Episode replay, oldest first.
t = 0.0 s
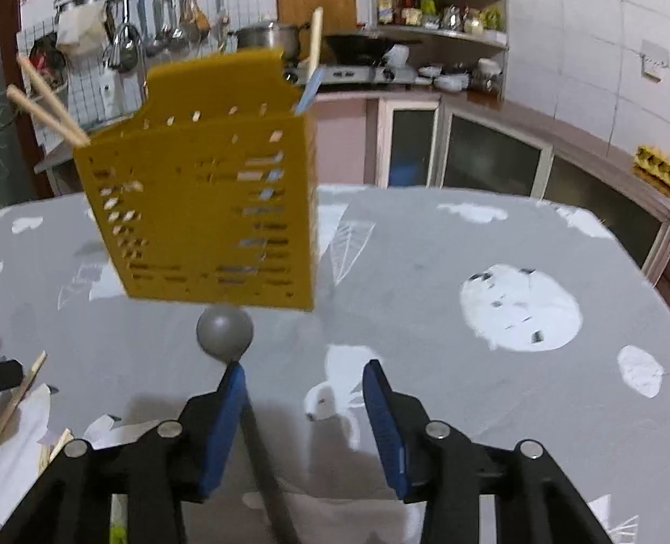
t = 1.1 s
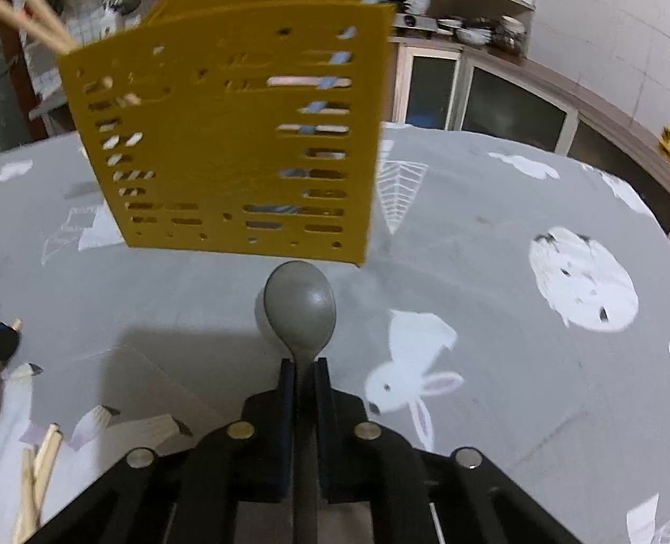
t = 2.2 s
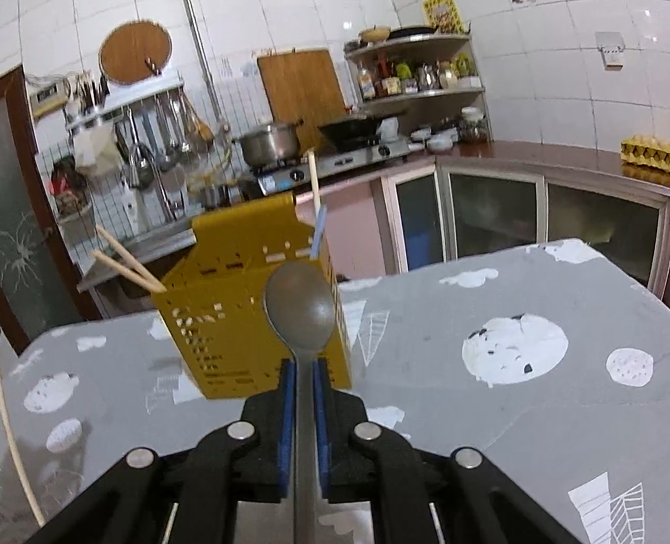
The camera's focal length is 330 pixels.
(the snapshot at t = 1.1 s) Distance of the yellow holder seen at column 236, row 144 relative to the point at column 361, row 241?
Roughly 78 mm.
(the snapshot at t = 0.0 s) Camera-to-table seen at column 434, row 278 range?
Roughly 246 mm.
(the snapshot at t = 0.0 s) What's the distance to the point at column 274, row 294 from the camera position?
Roughly 217 mm.
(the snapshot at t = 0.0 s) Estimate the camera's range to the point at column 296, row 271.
Roughly 205 mm.
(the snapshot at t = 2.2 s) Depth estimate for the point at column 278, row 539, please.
Roughly 159 mm.
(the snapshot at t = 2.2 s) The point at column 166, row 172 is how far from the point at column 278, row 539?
Roughly 1484 mm.
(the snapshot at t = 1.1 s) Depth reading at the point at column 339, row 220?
Roughly 160 mm.
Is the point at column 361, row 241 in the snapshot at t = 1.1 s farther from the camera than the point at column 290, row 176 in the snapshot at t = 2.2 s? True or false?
False.
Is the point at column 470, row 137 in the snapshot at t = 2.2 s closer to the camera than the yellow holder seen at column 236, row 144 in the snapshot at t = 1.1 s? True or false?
False.
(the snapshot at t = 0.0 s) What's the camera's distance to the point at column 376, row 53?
Roughly 1144 mm.
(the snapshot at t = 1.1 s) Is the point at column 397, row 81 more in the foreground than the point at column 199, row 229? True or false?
False.
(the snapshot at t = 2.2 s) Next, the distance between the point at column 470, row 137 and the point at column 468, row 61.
Roughly 459 mm.
